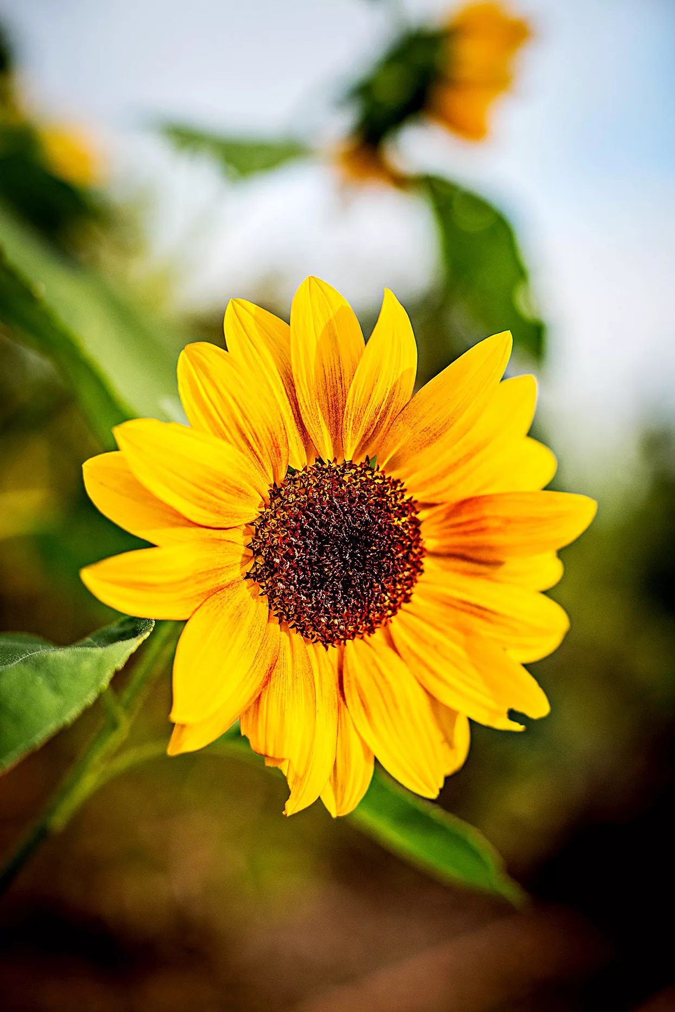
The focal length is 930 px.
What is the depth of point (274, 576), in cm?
21.0
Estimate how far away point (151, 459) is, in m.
0.175
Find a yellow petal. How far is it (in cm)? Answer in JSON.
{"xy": [323, 360], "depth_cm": 19.7}
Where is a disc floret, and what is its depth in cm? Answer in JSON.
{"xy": [336, 550], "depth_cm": 22.2}
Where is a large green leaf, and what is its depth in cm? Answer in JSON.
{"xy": [412, 831], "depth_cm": 24.0}
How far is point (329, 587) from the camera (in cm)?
21.6
